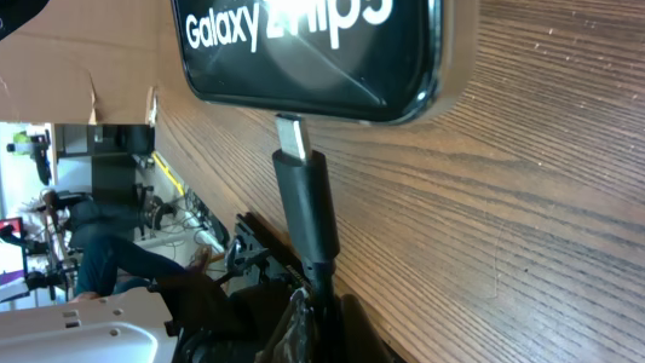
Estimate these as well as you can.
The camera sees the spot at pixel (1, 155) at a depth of 131.3 inches.
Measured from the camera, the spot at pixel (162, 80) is 29.9 inches away.
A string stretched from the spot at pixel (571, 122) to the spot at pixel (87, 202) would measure 139.3 inches.
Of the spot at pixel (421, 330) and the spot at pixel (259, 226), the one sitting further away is the spot at pixel (259, 226).
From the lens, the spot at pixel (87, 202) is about 123.7 inches away.
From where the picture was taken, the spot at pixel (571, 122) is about 8.8 inches away.
